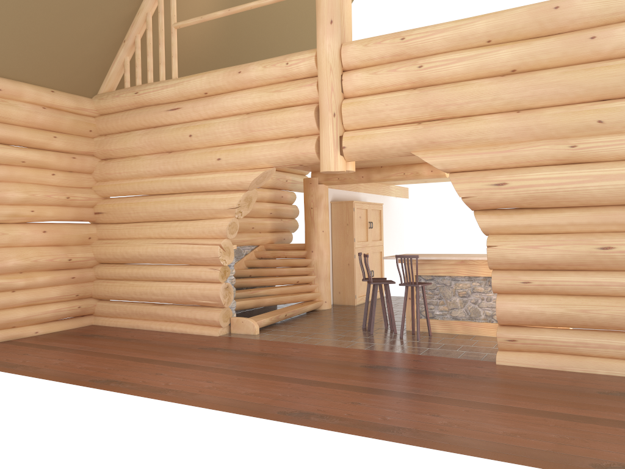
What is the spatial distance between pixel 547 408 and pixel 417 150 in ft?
12.2

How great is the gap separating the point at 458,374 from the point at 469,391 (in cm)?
70

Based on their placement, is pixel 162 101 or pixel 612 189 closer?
pixel 612 189

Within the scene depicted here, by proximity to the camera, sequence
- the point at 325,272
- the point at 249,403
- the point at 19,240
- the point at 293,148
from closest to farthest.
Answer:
the point at 249,403 < the point at 293,148 < the point at 19,240 < the point at 325,272

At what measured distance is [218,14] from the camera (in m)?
9.21

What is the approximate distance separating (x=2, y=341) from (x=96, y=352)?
7.19 feet

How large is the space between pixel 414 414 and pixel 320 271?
7.00 metres

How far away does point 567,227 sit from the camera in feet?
21.6

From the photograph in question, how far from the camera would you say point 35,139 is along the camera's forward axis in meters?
9.40

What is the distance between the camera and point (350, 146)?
7.84 meters

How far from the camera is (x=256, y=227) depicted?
1207 centimetres

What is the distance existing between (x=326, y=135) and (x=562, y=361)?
4319 mm

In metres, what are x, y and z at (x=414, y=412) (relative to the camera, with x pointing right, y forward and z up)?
(0.95, 5.07, -1.67)

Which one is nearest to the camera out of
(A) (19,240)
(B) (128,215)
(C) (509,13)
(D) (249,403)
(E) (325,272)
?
(D) (249,403)

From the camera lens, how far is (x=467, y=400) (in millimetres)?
5381

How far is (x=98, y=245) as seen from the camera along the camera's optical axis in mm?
10446

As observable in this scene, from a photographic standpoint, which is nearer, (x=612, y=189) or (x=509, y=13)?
(x=612, y=189)

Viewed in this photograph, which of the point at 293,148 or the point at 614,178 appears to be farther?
the point at 293,148

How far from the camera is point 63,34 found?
30.5 ft

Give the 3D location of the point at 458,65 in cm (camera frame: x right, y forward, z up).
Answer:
(193, 714, 223)

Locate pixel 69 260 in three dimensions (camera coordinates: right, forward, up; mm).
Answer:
(-4485, 9981, -478)

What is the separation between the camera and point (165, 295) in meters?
9.60

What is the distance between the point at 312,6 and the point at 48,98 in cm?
686
